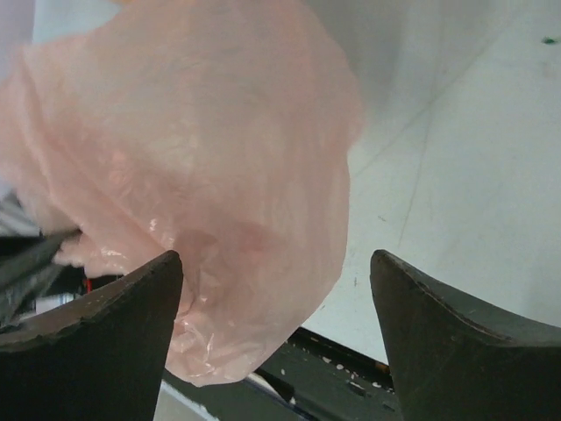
Question: I'd like to know how much farther the point at (239,259) is than the point at (475,334) from where the camera is. No need to be exact.
Answer: Measured from the camera, the point at (239,259) sits behind the point at (475,334) by 0.10 m.

Question: How long would a straight line from the point at (126,180) to the point at (145,393) be? No need to be exact.
Answer: The point at (126,180) and the point at (145,393) are 0.10 m apart.

Question: How far does the camera sit from the point at (145,393)? No need to be exact.
Answer: The point at (145,393) sits 0.11 m from the camera.

